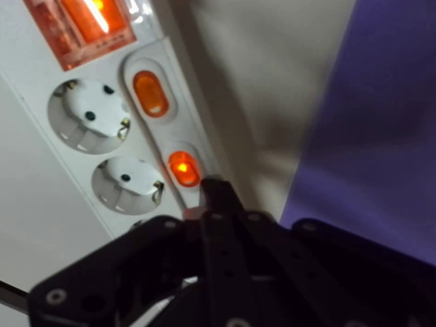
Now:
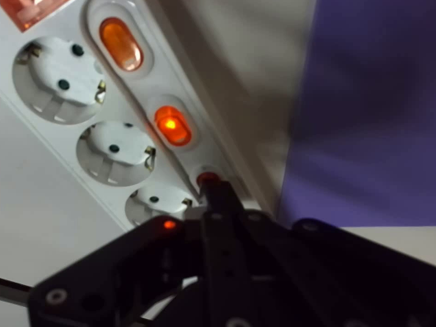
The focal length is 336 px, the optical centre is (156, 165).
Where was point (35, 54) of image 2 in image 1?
[70, 87]
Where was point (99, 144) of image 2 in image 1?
[113, 172]
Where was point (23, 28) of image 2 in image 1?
[66, 68]
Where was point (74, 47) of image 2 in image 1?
[106, 86]
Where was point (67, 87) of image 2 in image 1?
[92, 118]
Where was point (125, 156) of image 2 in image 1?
[134, 186]
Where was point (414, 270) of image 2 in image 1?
on the gripper
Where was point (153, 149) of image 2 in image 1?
[161, 184]
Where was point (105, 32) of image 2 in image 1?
[138, 82]
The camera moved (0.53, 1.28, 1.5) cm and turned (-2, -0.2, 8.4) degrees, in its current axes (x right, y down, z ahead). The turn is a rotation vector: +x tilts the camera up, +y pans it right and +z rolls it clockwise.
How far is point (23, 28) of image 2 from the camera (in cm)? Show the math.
Match in image 1: (66, 68)
Lens distortion: small
Corrected for the turn = (66, 68) rotated by (2, 0.2, -8.4) degrees = (52, 70)
Shift in y = 70 − 28 = 42 px
Pixels from centre = 70 − 165 = -95 px
Depth = (focal length × move down − pixels from centre × move ahead) ÷ shift = (336 × 1.28 − (-95) × 1.5) ÷ 42 = (430.08 − (-142.5)) ÷ 42 = 572.58 ÷ 42 = 13.6 cm
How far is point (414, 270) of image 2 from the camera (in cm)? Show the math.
Match in image 1: it moves with the camera, so can't triangulate
Depth by eye ≈ 9.8 cm
